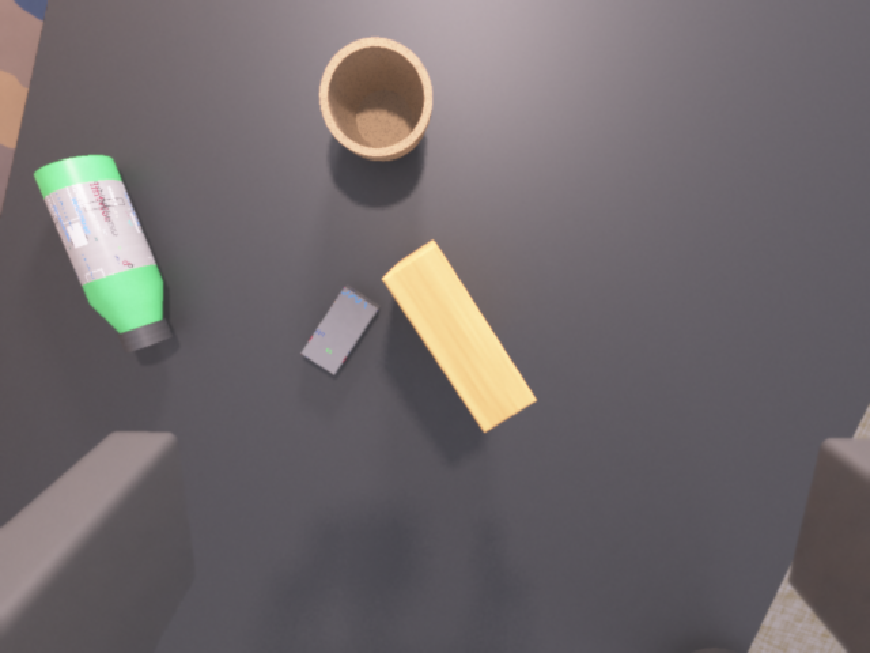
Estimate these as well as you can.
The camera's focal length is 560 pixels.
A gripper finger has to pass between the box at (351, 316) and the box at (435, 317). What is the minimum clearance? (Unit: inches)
1.1 inches.

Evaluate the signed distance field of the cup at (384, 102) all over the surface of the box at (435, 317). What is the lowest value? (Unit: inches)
2.1 inches.

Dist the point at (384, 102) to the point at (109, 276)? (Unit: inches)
8.0 inches.

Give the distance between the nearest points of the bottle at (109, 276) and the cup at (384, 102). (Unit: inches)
5.6 inches.

